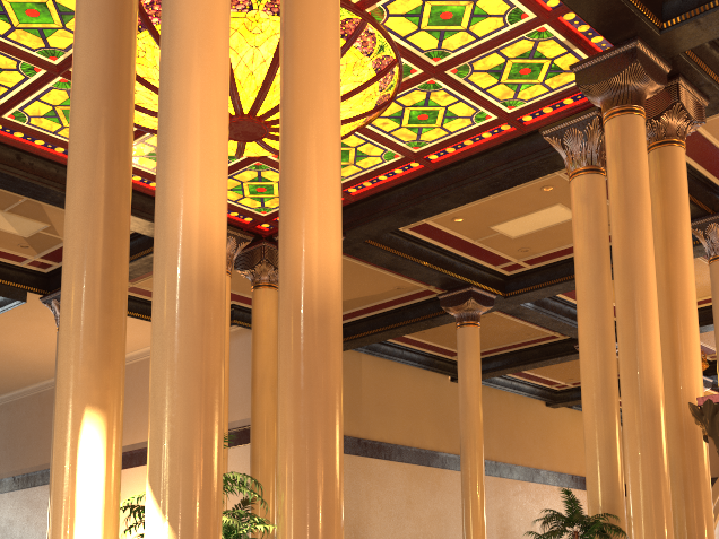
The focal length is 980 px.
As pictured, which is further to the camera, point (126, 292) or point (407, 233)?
point (407, 233)

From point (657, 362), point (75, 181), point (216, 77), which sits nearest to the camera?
point (216, 77)

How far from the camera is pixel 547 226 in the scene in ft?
44.5

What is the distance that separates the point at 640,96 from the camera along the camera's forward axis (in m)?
8.99

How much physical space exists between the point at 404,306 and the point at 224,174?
11.9 meters

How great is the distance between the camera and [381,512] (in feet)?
59.3

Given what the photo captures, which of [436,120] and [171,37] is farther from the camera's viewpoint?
[436,120]

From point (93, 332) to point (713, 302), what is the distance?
9282mm

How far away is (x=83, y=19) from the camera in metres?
5.78

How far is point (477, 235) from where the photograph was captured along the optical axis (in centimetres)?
1384

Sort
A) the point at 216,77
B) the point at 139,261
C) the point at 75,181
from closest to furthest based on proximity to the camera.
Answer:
1. the point at 216,77
2. the point at 75,181
3. the point at 139,261

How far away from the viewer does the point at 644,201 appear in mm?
8651

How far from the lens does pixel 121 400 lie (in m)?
5.16

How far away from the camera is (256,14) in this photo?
8499 millimetres

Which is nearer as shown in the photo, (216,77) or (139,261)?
(216,77)

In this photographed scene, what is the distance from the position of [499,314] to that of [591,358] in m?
7.83

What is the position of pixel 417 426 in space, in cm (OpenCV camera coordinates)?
(122, 314, 1949)

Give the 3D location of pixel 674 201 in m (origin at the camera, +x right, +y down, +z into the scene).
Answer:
(2.90, -0.61, 9.30)

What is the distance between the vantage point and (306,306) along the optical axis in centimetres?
523

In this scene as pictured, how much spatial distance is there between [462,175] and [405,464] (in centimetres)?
878

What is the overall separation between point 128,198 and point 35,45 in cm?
438

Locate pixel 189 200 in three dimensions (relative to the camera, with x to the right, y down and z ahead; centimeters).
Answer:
(-81, -32, 478)

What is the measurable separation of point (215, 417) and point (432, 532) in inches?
606
